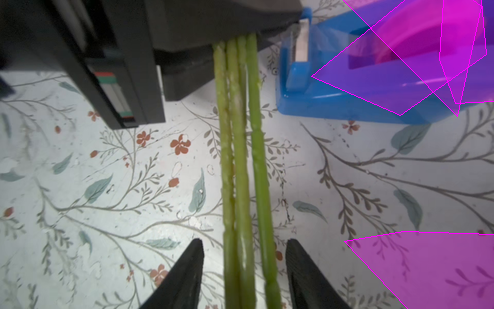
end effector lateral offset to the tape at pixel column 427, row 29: 8 cm right
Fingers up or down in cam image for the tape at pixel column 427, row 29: up
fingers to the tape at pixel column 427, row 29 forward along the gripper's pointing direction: 3 cm
